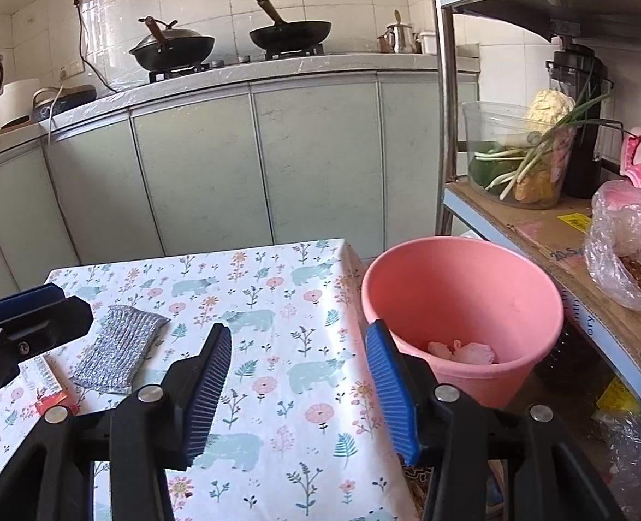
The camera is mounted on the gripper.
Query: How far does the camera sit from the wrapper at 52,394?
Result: 237 mm.
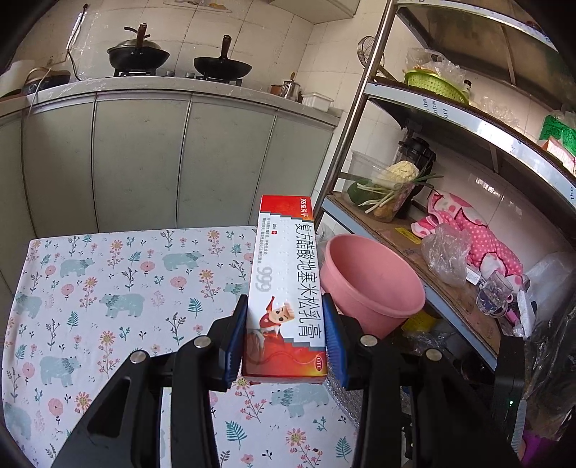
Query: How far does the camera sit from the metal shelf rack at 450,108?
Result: 325 mm.
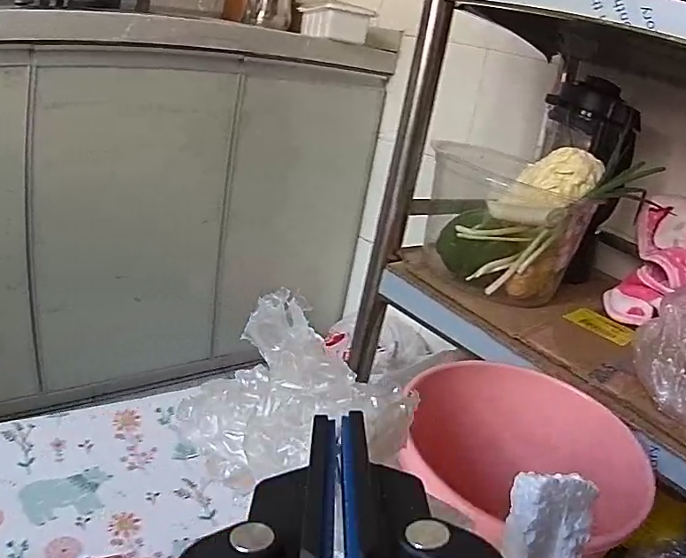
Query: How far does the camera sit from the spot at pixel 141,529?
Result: 300 mm.
